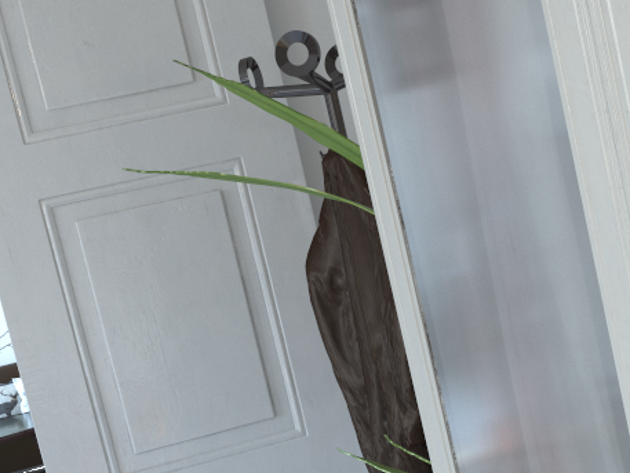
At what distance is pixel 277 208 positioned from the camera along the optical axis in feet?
8.55

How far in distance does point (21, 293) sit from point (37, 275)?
0.05 metres

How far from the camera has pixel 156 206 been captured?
256 centimetres

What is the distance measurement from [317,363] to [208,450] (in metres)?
0.30

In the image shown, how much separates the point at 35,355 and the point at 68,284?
6.2 inches

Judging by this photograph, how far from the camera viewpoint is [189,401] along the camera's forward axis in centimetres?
255

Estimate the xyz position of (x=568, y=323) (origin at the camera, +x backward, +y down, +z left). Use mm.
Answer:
(-3156, 225, -661)

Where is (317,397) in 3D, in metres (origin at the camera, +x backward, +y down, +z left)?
(-2.61, 0.35, -0.01)

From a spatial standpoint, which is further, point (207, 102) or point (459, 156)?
point (459, 156)

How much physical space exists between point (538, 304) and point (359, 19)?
3.90 ft

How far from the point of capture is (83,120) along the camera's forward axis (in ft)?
8.34

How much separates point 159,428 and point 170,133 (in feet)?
2.00

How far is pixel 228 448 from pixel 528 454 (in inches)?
38.6

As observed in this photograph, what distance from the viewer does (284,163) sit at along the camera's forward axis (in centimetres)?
261

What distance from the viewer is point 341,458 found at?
2.61 m

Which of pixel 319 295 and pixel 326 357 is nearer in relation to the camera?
pixel 319 295

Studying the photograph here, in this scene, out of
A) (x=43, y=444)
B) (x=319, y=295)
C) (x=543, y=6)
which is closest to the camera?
(x=543, y=6)

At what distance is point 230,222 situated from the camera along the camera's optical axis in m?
2.59

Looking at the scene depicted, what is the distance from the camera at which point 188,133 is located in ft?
8.45

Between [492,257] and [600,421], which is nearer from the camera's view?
[600,421]

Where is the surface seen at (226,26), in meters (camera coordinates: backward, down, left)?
(-2.60, -0.43, 0.18)

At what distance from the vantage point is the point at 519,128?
10.8 feet

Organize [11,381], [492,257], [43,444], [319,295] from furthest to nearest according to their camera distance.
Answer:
[11,381], [492,257], [43,444], [319,295]
